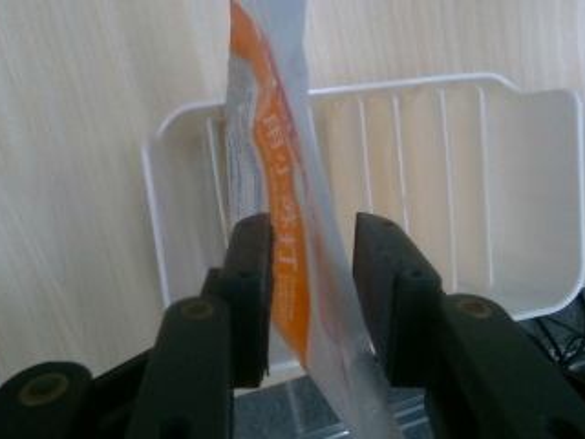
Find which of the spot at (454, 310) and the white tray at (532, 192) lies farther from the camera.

the white tray at (532, 192)

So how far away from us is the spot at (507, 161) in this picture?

26.0 cm

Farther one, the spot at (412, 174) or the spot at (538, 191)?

the spot at (412, 174)

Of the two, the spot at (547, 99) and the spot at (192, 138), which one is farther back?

the spot at (192, 138)

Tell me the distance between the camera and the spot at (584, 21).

31.6 cm

